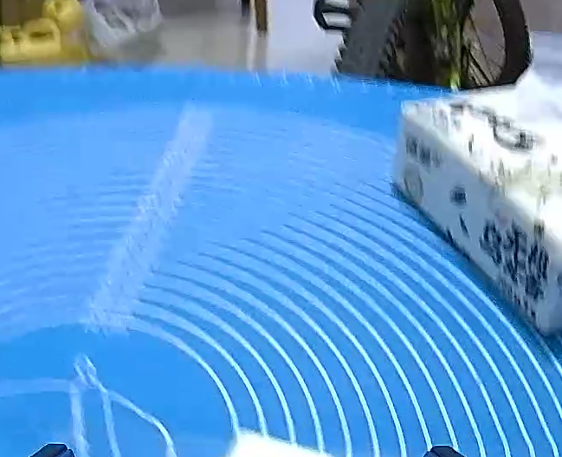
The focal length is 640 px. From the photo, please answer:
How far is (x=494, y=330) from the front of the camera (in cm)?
27.7

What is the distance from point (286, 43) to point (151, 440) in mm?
1841

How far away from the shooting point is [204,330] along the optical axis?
273 millimetres

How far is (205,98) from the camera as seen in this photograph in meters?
0.459

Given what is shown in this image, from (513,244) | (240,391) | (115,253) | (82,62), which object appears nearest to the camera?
(240,391)

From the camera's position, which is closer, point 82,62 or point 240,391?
point 240,391

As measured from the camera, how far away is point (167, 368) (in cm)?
25.5

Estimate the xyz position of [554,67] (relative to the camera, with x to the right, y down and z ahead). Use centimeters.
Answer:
(14.6, -9.0, 32.1)

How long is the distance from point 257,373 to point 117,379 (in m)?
0.057

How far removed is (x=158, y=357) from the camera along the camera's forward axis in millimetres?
260

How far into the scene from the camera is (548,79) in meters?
0.326

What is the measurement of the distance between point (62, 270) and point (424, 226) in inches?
7.37

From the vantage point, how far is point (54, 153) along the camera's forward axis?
39.9 centimetres

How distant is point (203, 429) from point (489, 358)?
12.4cm

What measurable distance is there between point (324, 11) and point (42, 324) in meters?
0.825

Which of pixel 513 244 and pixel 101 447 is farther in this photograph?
pixel 513 244

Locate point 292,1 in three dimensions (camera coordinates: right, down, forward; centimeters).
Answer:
(4.6, -85.6, 233.9)

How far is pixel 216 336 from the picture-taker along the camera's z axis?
27.1cm

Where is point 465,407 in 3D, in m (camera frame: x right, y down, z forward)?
(0.073, 0.069, 0.242)

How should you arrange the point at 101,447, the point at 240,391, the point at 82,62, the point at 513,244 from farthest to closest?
the point at 82,62, the point at 513,244, the point at 240,391, the point at 101,447

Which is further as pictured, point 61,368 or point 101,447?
point 61,368

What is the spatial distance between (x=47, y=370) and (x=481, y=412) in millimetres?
178

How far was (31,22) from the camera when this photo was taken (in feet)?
4.748
